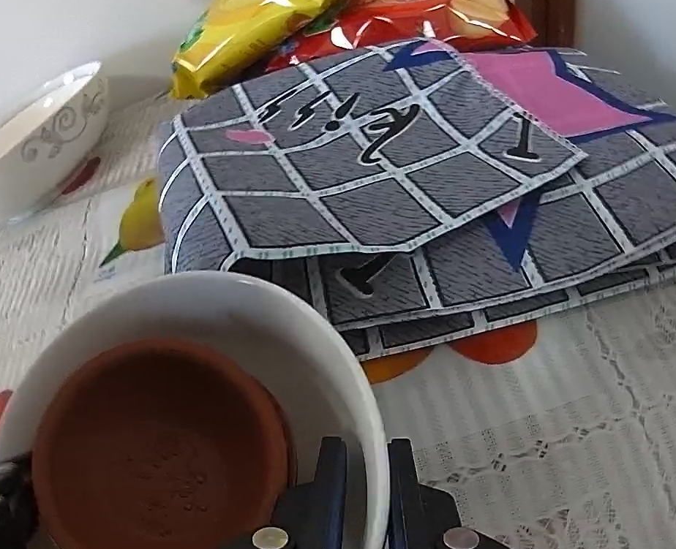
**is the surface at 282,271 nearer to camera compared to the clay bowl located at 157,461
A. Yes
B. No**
B. No

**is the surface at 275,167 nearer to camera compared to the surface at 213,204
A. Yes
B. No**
B. No

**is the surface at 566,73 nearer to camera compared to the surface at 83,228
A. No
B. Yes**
B. Yes

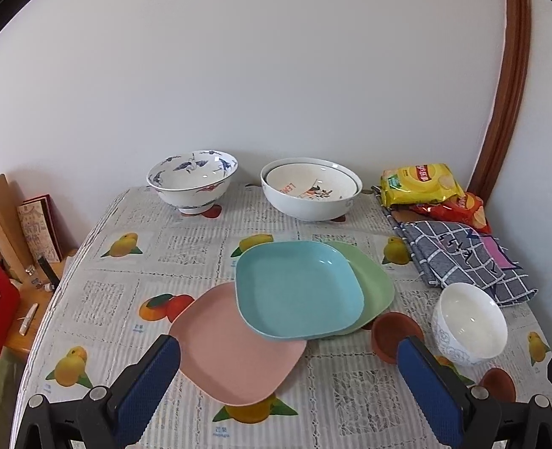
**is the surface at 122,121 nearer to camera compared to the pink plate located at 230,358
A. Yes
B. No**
B. No

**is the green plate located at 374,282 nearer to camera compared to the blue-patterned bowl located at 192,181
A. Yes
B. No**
A. Yes

